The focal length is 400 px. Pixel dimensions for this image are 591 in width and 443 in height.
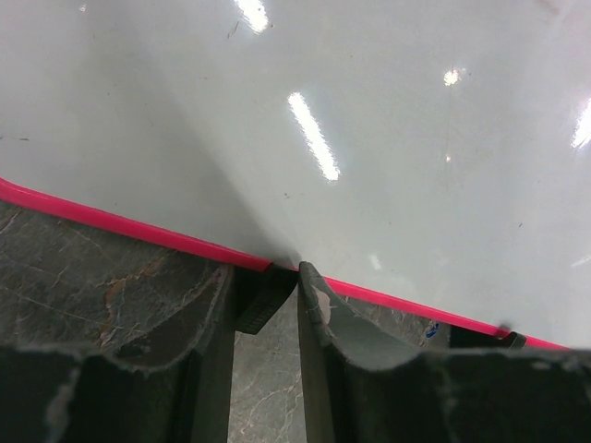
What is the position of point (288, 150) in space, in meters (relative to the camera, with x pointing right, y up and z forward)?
(-0.003, 0.027, 0.153)

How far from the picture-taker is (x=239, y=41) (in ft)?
0.447

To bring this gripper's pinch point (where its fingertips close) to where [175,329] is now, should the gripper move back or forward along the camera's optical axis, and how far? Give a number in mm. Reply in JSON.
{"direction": "back", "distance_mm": 65}

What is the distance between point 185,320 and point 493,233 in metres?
0.173

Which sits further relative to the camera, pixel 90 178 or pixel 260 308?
pixel 260 308

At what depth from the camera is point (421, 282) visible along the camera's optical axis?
19.7 cm

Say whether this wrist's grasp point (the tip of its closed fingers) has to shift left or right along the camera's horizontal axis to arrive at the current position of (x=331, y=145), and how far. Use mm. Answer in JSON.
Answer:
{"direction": "right", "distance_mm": 25}

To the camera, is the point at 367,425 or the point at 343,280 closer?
the point at 367,425

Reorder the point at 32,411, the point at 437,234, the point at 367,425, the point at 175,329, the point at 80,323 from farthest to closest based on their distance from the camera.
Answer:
the point at 437,234
the point at 80,323
the point at 175,329
the point at 367,425
the point at 32,411

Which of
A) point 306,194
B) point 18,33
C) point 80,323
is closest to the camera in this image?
point 18,33

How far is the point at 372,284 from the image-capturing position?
185 mm

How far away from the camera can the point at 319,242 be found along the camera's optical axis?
0.167 m

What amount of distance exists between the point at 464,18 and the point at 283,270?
0.135m

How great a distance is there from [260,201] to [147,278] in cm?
5.2

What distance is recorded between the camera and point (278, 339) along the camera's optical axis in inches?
6.93

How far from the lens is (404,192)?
7.06 inches

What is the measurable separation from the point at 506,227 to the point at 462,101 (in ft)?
0.233

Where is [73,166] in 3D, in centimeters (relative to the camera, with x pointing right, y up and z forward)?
(-7.1, 1.8, 12.3)

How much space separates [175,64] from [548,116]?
188 mm

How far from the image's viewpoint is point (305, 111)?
152 millimetres

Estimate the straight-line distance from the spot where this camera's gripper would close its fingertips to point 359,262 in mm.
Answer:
49

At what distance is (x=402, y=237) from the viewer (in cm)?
18.4

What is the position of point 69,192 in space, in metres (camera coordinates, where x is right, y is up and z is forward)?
(-0.073, 0.009, 0.124)

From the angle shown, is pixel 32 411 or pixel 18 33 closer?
pixel 32 411

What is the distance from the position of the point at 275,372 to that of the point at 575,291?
0.627 ft

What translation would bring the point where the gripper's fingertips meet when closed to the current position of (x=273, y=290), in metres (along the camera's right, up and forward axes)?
(0.002, -0.007, 0.002)

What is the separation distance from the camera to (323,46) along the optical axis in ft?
0.493
